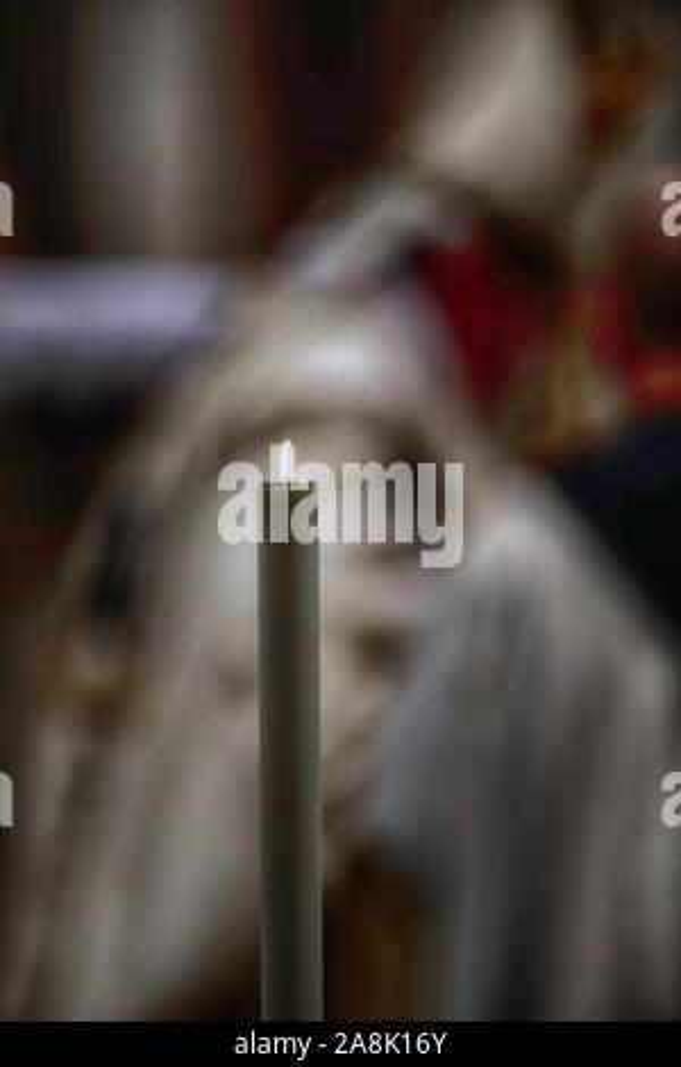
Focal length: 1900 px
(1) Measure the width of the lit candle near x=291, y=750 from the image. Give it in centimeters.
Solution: 3.6 cm
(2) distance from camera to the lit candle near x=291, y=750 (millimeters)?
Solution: 1250 mm
